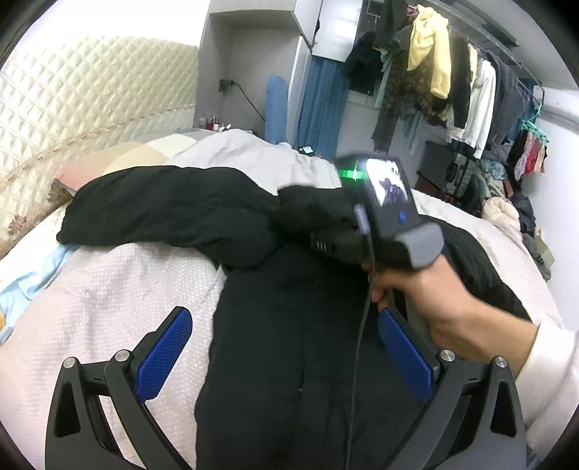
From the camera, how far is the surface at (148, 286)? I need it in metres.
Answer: Roughly 0.254 m from the viewpoint.
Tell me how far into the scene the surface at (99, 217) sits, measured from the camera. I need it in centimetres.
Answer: It's roughly 27.4 cm from the lens.
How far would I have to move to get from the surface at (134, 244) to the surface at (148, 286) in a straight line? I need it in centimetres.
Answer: About 6.5 cm, straight-line.
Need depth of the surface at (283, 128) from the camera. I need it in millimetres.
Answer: Around 1197 mm.
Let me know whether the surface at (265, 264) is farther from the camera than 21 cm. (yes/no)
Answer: yes
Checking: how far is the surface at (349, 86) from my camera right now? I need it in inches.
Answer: 66.5 in from the camera.
